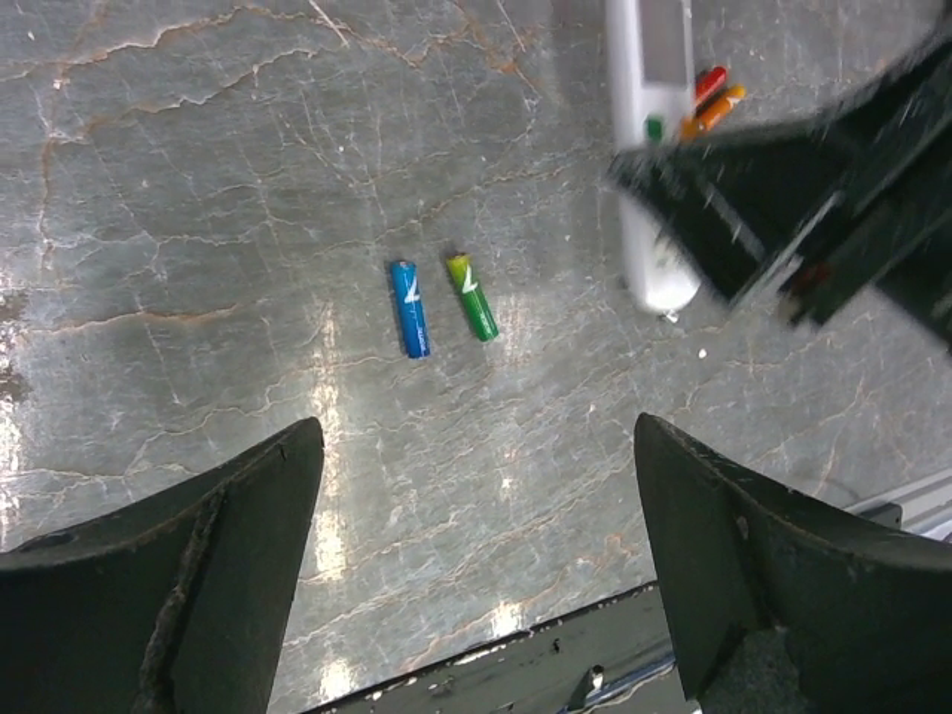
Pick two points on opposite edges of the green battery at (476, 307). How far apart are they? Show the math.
True size: about 4.2 cm
Edges: (456, 256), (489, 339)
Size in the image = sqrt((489 - 456)^2 + (339 - 256)^2) = 89 px
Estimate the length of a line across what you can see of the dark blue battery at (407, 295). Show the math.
True size: about 4.2 cm
Edges: (402, 262), (418, 358)
Size in the image = sqrt((418 - 402)^2 + (358 - 262)^2) = 97 px
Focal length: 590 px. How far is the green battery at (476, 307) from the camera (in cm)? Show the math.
Depth = focal length * true size / size in the image = 590 * 4.2 / 89 = 27.8 cm
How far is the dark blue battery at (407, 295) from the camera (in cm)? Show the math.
Depth = focal length * true size / size in the image = 590 * 4.2 / 97 = 25.5 cm
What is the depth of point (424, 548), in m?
0.284
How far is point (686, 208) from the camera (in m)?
0.211
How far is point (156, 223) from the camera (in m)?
0.206
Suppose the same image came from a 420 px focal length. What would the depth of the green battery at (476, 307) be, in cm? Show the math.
Depth = focal length * true size / size in the image = 420 * 4.2 / 89 = 19.8 cm
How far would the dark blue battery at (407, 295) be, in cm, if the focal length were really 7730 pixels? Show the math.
Depth = focal length * true size / size in the image = 7730 * 4.2 / 97 = 334.7 cm
